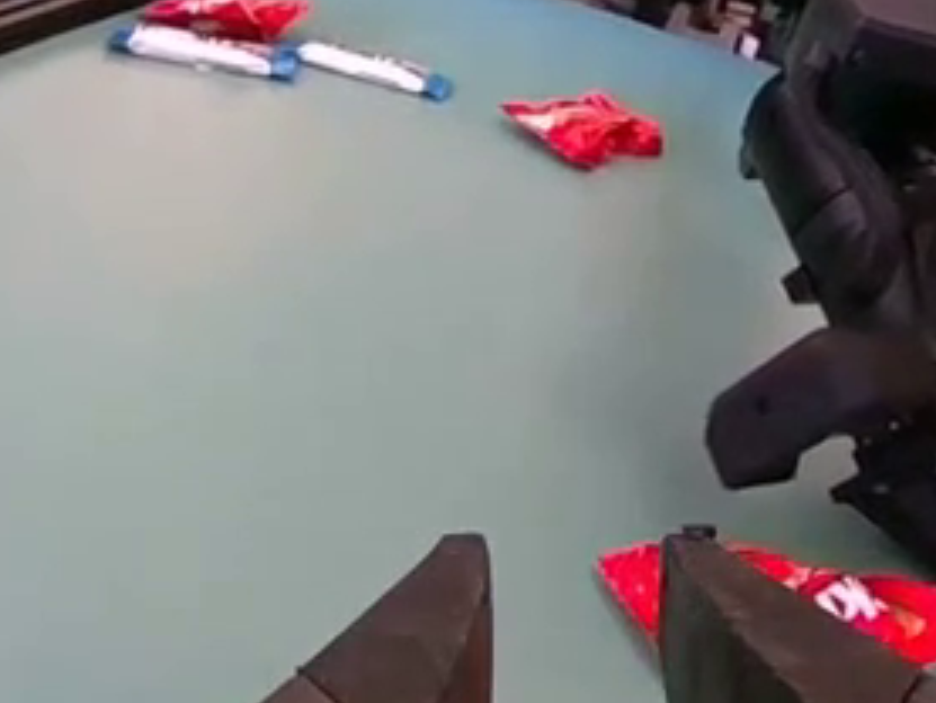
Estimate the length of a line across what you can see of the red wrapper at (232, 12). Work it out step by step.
True size ≈ 7.4 cm
Edge pixels: (159, 0), (293, 23)
Size in pixels = sqrt((293 - 159)^2 + (23 - 0)^2) = 136 px
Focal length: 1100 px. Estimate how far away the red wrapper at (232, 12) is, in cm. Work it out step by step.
Depth = focal length * true size / size in pixels = 1100 * 7.4 / 136 = 59.9 cm
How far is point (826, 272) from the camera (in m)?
0.321
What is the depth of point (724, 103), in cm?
70.2
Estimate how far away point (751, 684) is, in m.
0.079
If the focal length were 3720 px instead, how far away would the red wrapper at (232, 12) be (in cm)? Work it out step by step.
Depth = focal length * true size / size in pixels = 3720 * 7.4 / 136 = 202.4 cm
